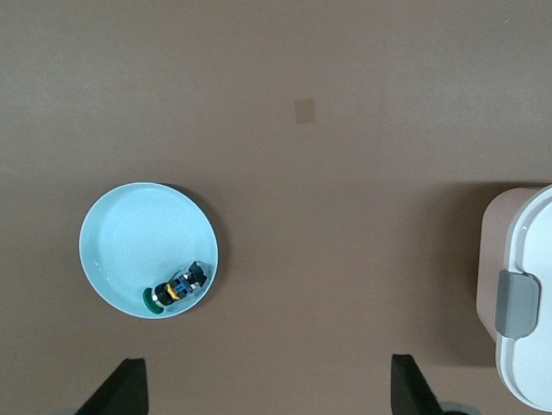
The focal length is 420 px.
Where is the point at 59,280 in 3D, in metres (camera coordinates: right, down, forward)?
(-0.303, 0.103, 0.594)

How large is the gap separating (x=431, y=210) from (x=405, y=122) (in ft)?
0.387

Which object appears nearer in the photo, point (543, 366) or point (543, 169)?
point (543, 366)

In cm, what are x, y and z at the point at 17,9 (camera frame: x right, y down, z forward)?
(-32.5, -25.0, 53.6)

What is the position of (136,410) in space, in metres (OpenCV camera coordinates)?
(-0.047, 0.069, 0.143)

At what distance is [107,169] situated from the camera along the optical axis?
559 mm

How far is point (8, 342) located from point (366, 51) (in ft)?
2.111

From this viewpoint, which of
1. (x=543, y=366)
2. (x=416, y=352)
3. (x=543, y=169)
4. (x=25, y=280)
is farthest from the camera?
(x=25, y=280)

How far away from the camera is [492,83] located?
1.615 feet

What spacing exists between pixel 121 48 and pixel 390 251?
1.419 ft

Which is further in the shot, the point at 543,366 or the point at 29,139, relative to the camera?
the point at 29,139

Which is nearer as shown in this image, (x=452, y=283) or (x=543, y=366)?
(x=543, y=366)

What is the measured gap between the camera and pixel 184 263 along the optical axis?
1.858 feet

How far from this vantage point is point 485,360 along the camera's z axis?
552 mm

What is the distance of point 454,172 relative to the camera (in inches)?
20.26

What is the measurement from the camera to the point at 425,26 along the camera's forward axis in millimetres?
489

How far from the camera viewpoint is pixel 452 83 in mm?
497

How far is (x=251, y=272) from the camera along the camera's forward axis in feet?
1.849

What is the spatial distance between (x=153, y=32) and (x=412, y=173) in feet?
1.219

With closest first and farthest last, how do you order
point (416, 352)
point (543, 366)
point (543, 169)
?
point (543, 366), point (543, 169), point (416, 352)

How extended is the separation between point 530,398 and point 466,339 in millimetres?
155

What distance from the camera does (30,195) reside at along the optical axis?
57.6 cm

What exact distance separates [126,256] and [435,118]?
444mm
